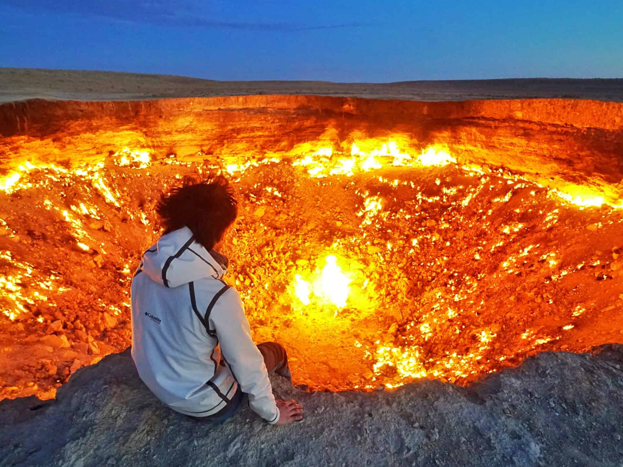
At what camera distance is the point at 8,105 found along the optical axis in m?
4.71

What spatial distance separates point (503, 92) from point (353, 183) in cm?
353

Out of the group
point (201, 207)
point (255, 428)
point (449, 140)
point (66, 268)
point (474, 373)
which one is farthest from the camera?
point (449, 140)

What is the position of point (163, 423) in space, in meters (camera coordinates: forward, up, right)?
(2.23, -1.09, -0.85)

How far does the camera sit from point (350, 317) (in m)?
6.44

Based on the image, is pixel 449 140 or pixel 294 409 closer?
pixel 294 409

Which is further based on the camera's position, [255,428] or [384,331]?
[384,331]

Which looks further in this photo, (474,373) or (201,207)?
(474,373)

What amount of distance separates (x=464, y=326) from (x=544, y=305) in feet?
3.29

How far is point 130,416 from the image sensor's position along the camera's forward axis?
226 centimetres

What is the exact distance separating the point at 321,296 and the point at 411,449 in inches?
179

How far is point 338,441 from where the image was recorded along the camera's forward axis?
2204mm

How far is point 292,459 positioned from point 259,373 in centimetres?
55

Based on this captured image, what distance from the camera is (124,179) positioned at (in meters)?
6.08

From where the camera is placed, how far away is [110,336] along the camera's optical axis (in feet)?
16.9

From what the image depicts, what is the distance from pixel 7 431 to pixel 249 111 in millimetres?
5105

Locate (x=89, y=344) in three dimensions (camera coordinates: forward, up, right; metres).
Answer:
(4.95, -1.41, -2.83)

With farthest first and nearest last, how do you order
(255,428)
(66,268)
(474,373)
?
(66,268)
(474,373)
(255,428)

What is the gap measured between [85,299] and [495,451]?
5225 mm

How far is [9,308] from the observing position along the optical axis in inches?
193

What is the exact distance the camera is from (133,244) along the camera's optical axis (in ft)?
19.7

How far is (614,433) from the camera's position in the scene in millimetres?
2328

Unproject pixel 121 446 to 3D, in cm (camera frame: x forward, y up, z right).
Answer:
(210, -115, -103)
